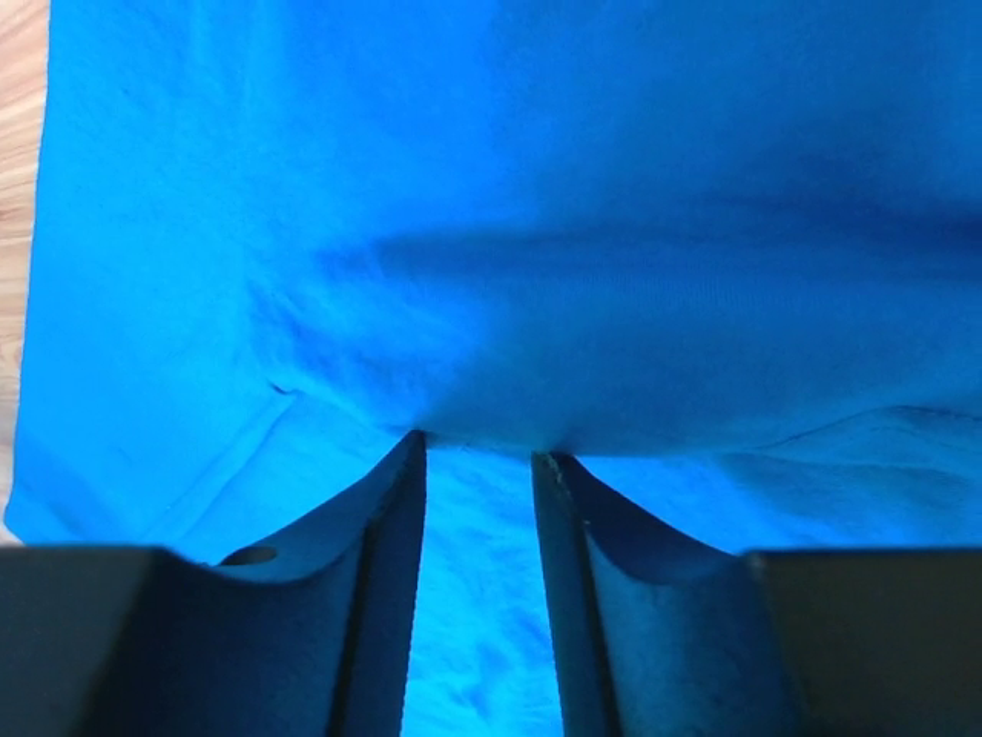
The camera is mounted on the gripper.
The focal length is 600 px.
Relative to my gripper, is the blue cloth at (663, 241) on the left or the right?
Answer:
The blue cloth at (663, 241)? right.
